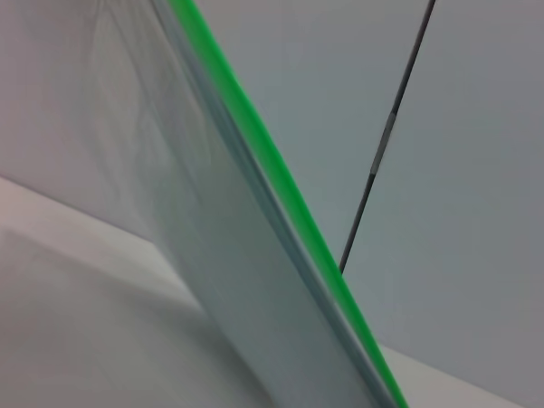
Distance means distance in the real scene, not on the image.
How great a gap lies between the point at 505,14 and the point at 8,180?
0.445 metres

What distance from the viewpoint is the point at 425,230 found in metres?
0.397

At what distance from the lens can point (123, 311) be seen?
38.0cm

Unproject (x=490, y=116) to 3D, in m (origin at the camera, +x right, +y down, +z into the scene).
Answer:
(0.147, -0.059, 0.372)

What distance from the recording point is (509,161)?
0.372 metres

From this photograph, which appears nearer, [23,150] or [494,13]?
[494,13]

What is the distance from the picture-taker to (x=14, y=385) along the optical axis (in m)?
0.285

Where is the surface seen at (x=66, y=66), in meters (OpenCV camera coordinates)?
(-0.177, -0.119, 0.478)

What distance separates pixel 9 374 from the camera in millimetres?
292

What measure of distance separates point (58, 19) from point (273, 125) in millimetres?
215

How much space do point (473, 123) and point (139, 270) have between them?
0.901 feet

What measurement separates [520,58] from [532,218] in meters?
0.107

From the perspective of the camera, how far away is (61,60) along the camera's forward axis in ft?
1.573

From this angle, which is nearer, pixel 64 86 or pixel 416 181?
pixel 416 181

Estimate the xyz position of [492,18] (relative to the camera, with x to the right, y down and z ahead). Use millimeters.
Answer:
(145, -122, 364)

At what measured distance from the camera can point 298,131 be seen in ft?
1.368

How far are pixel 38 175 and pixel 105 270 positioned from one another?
0.143m

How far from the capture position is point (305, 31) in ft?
1.327

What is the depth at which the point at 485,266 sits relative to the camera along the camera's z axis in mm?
387

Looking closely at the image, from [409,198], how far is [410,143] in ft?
0.131
